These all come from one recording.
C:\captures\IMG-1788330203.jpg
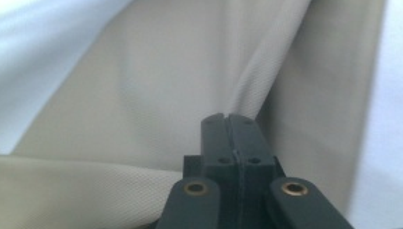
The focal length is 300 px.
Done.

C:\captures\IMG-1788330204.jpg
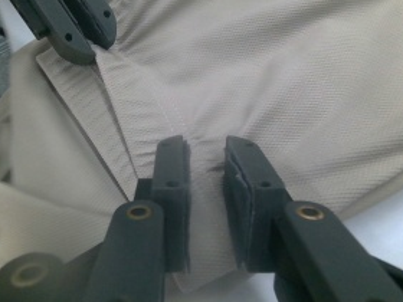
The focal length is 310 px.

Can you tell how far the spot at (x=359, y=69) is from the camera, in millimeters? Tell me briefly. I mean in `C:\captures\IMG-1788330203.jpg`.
165mm or so.
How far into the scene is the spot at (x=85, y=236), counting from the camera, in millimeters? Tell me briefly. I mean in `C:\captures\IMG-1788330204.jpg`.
Its depth is about 99mm.
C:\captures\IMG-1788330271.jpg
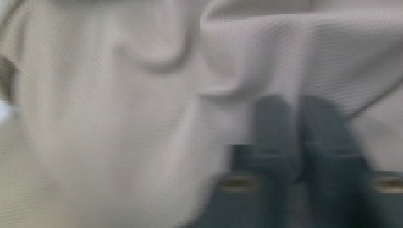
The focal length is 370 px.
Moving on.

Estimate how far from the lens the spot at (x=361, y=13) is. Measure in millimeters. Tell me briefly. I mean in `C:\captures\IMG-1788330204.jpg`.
Somewhere near 140mm.
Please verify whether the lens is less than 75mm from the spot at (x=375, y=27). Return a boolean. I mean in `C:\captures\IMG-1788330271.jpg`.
false
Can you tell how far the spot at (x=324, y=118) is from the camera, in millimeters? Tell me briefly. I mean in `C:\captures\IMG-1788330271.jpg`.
Depth: 87mm.
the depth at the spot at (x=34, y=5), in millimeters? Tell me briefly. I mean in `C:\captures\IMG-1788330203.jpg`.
The camera is 324mm from the spot at (x=34, y=5).
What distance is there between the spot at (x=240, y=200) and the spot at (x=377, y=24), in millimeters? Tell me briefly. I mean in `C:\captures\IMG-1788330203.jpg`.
157mm
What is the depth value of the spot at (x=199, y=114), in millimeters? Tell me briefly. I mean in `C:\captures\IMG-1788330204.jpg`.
Approximately 120mm.
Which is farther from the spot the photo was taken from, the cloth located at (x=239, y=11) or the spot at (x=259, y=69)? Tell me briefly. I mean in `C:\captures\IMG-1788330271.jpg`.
I think the cloth located at (x=239, y=11).
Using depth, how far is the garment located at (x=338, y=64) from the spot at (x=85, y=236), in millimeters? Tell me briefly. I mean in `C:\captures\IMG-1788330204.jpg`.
112mm or so.
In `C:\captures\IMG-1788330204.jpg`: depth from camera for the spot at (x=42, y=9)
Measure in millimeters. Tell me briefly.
The depth is 115mm.
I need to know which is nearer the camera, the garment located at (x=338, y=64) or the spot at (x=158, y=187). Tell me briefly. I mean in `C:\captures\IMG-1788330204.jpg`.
The spot at (x=158, y=187) is closer to the camera.
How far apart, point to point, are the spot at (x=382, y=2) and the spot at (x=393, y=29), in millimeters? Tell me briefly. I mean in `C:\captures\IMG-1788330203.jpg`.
Close to 23mm.
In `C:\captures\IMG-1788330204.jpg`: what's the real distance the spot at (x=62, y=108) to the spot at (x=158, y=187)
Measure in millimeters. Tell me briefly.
Best guess: 86mm.
